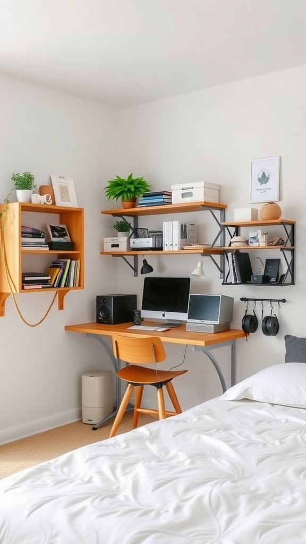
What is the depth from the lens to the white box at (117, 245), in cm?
471.1
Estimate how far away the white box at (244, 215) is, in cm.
396.5
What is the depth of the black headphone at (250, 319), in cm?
406.2
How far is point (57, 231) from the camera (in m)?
4.277
